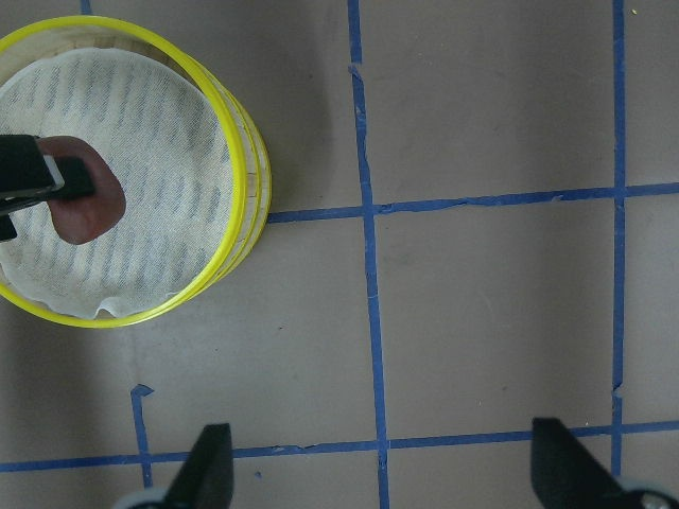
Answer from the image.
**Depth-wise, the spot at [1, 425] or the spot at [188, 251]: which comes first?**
spot at [188, 251]

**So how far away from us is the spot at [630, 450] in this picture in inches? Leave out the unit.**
19.5

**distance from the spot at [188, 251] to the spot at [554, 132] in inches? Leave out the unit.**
13.4

